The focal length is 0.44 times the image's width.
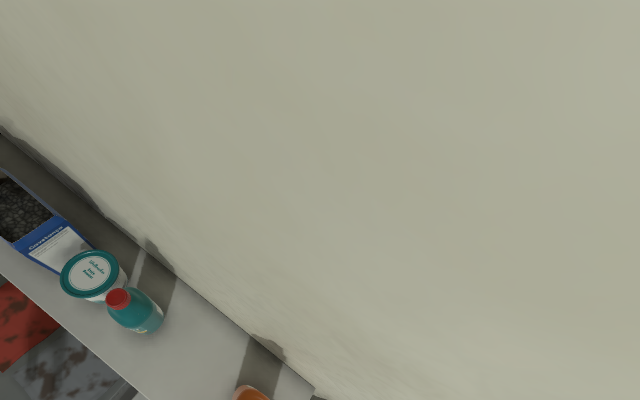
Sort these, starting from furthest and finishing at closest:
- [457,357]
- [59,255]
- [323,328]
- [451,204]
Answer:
[59,255] → [323,328] → [457,357] → [451,204]

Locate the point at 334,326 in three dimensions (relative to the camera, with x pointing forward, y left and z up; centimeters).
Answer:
(34.2, -1.7, -14.6)

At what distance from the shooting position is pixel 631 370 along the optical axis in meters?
0.14

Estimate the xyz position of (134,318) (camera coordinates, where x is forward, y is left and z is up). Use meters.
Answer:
(0.599, 0.375, -0.239)

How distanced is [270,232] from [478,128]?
0.20 meters

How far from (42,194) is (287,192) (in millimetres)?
987

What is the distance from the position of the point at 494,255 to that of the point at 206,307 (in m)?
0.83

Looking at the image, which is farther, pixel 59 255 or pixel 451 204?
pixel 59 255

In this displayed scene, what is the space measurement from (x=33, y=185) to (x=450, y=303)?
110.9 centimetres

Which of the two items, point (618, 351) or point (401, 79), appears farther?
point (618, 351)

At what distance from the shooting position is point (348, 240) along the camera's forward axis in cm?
19.8

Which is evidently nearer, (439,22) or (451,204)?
(439,22)

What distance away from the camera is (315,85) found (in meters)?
0.13

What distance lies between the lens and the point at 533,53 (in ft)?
0.26

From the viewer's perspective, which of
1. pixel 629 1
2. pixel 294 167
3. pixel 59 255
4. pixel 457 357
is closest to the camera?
pixel 629 1

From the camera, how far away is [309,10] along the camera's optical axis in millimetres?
107

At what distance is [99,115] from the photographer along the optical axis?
30.3 cm

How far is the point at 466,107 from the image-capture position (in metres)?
0.10

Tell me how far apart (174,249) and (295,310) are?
31.9cm

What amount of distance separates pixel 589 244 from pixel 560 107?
0.06 metres

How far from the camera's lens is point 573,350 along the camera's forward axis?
149mm

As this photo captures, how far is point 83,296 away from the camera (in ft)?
2.11

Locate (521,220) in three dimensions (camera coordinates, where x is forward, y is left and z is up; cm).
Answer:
(11.6, -7.9, -0.8)
